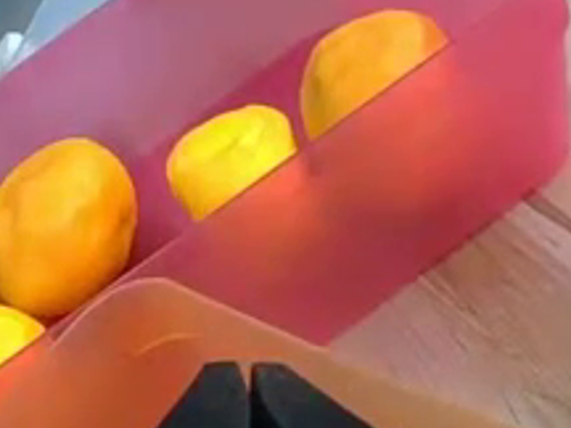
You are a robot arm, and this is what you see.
the surface at (11, 143) distance from viewpoint (centimetres) = 37.4
farther from lens, the surface at (416, 321) or the surface at (107, 27) = surface at (107, 27)
distance from the surface at (91, 104) to the surface at (416, 321) (centimetres) = 19.2
Distance (the surface at (11, 143), the surface at (107, 27)) (centimetres) = 6.6
